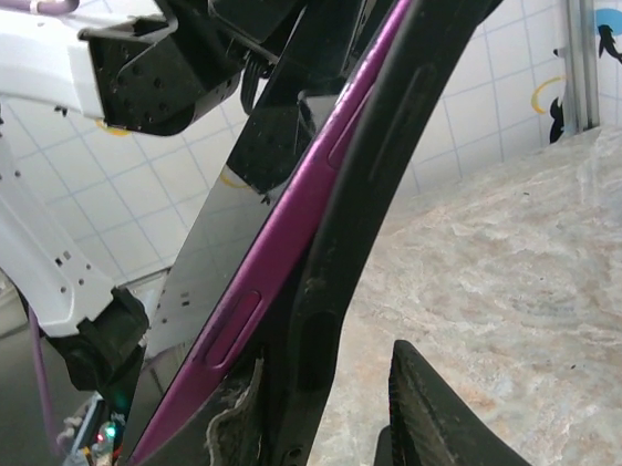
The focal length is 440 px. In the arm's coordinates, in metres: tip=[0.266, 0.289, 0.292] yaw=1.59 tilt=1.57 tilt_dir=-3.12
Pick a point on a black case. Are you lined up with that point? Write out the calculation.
Black case: pixel (406, 106)
Where the gripper would land, going straight down: (331, 364)
Gap right in the image ~ 0.029 m
Gap up in the image ~ -0.001 m
Image right, in the arm's axes = (cos(yaw), sin(yaw)) = (cos(1.59), sin(1.59)) = (-0.019, 1.000)
Image up, in the arm's axes = (-sin(yaw), cos(yaw)) = (-1.000, -0.019)
Move = gap right * image right + gap up * image up = 0.029 * (-0.019, 1.000) + (-0.001) * (-1.000, -0.019) = (0.000, 0.029) m
Target = tip + move = (0.266, 0.289) + (0.000, 0.029) = (0.266, 0.318) m
Distance to move = sqrt(0.000**2 + 0.029**2) = 0.029 m
Lined up (within 0.02 m)? 0.029 >= 0.02, so no
